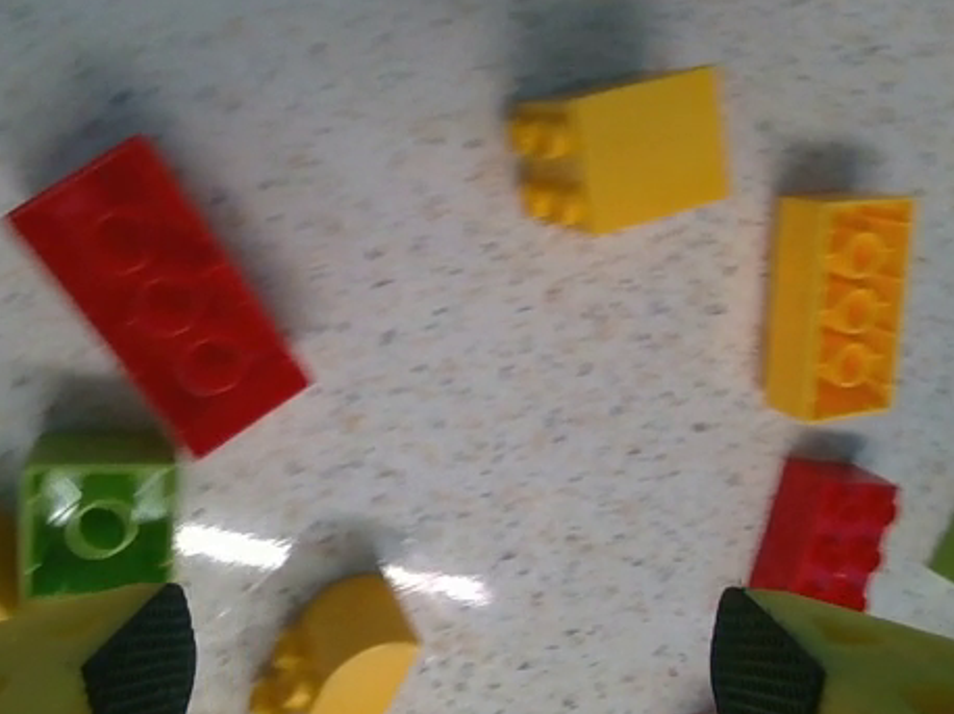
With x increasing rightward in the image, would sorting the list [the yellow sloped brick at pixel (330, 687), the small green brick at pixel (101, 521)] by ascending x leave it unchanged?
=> no
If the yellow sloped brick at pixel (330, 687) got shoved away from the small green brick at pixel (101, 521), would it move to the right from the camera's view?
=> yes
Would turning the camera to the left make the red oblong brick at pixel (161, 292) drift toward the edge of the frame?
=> no
